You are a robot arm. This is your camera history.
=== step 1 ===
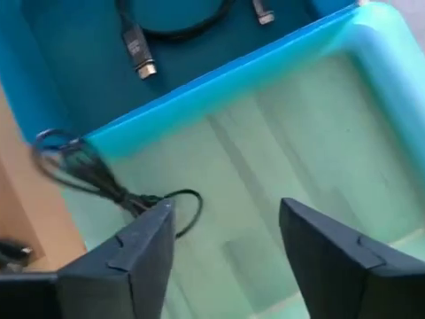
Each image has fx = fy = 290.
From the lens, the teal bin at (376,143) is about 0.255 m away.
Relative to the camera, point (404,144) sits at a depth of 0.246 m.
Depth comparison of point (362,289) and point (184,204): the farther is point (184,204).
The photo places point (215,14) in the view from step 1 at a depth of 0.261 m.
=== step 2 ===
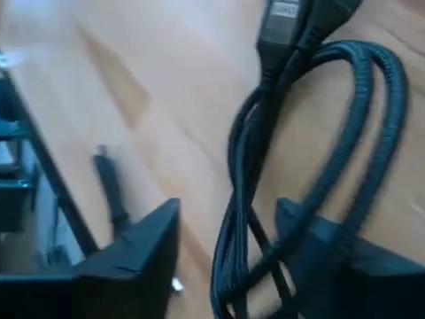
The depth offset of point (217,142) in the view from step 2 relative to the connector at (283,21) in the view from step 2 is 0.053 m.
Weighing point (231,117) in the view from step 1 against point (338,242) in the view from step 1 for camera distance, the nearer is point (338,242) in the view from step 1.
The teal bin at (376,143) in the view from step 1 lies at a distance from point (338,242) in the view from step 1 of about 0.218 m.
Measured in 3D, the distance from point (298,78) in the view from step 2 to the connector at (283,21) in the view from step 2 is 0.024 m.
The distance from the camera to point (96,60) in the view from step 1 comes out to 0.260 m.
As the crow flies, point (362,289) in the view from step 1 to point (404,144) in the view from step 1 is 0.230 m.
